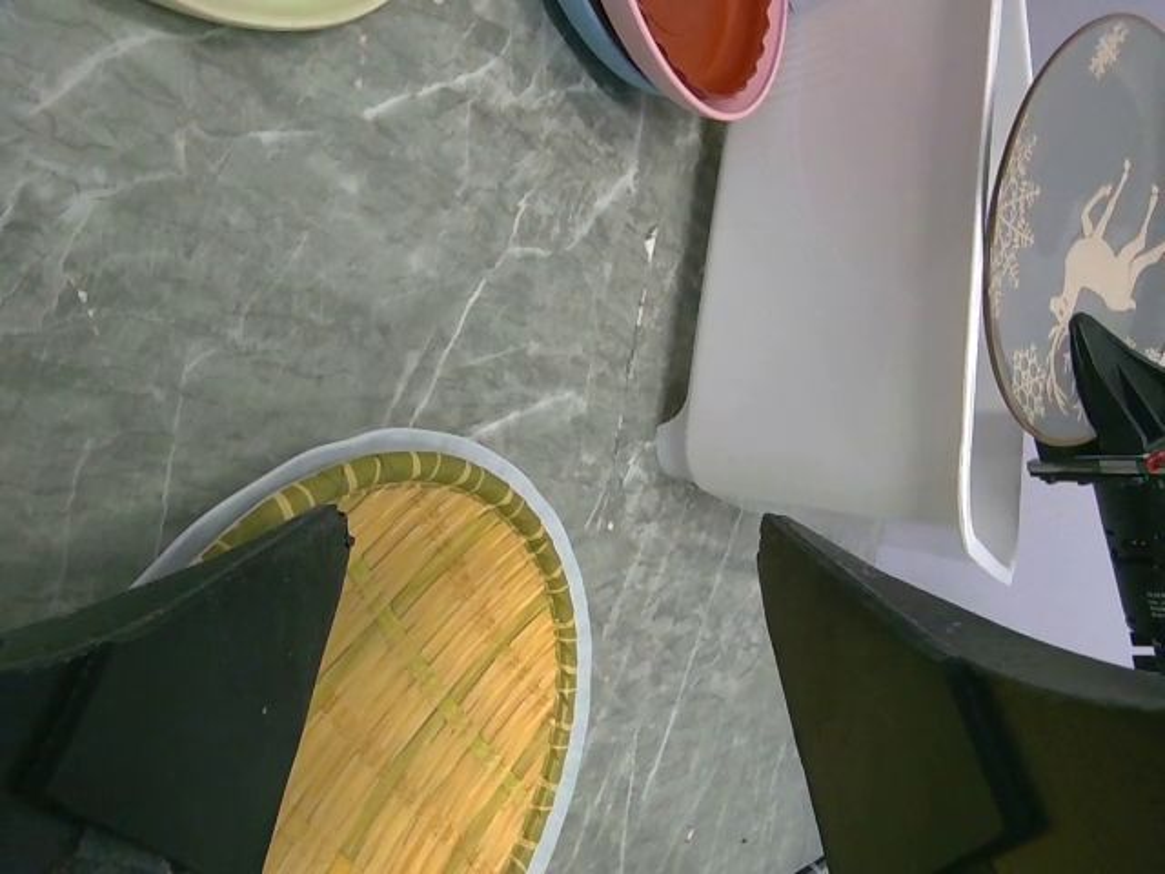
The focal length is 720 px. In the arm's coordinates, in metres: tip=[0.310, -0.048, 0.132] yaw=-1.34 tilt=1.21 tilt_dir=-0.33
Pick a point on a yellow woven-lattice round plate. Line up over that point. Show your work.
Yellow woven-lattice round plate: at (430, 760)
Where the gripper would land: (245, 502)
Error right in the picture: about 0.045 m
Error up in the picture: about -0.085 m
Picture right, in the arm's axes = (cos(yaw), sin(yaw)) = (cos(-1.34), sin(-1.34)) = (0.229, -0.973)
Picture up, in the arm's axes = (-sin(yaw), cos(yaw)) = (0.973, 0.229)
Move = error right * picture right + error up * picture up = 0.045 * (0.229, -0.973) + (-0.085) * (0.973, 0.229) = (-0.072, -0.063) m
Target = tip + move = (0.310, -0.048) + (-0.072, -0.063) = (0.238, -0.111) m
Length of the move = sqrt((-0.072)^2 + (-0.063)^2) = 0.096 m
Lined up before moving (within 0.02 m)? 0.096 >= 0.02, so no
